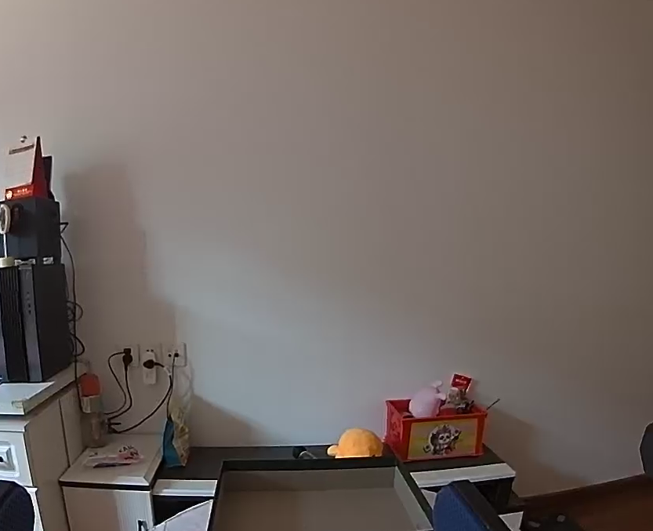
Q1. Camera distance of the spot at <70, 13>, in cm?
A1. 163.8 cm

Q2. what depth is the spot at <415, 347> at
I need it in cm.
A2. 178.8 cm

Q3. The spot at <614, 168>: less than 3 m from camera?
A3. yes

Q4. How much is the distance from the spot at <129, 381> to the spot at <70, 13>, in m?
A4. 1.561 m

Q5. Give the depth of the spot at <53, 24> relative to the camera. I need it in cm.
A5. 162.5 cm

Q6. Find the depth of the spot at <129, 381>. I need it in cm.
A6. 160.2 cm

